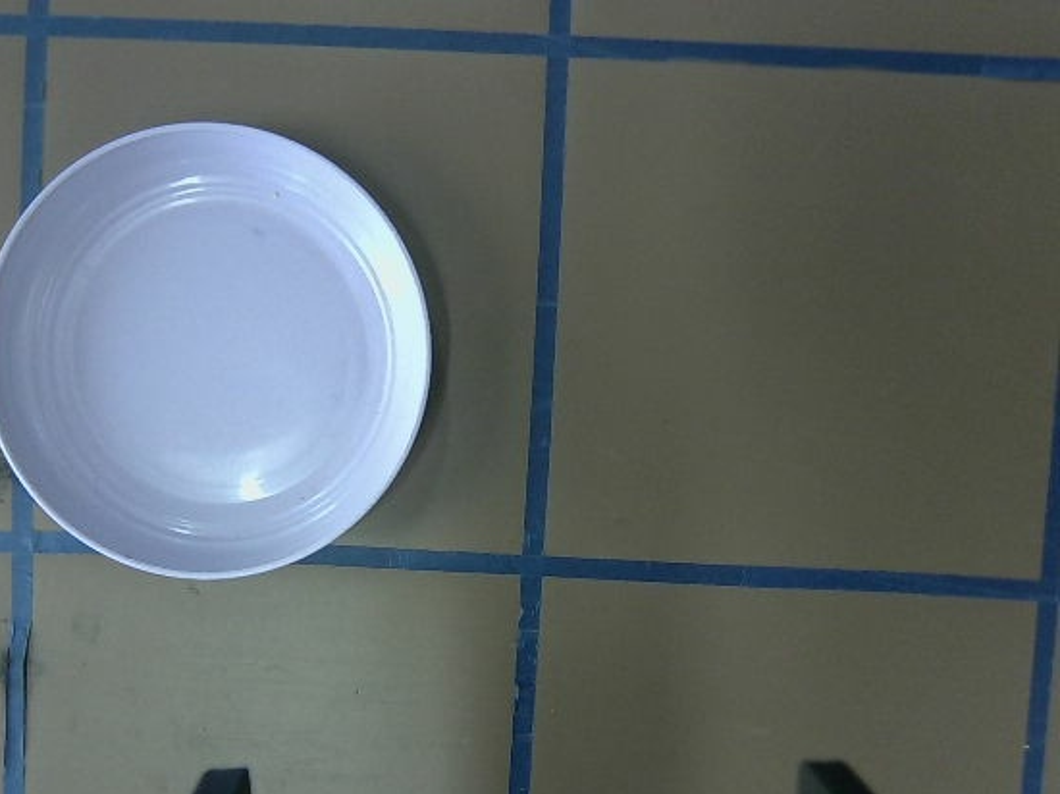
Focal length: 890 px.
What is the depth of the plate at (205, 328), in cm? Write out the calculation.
Real size: about 19.6 cm
Edges: (204, 124), (204, 577)
Size in the image = 577 - 124 = 453 px
Distance = focal length * real size / size in the image = 890 * 19.6 / 453 = 38.5 cm
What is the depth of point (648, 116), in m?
0.403
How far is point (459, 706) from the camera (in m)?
0.415
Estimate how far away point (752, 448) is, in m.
0.408
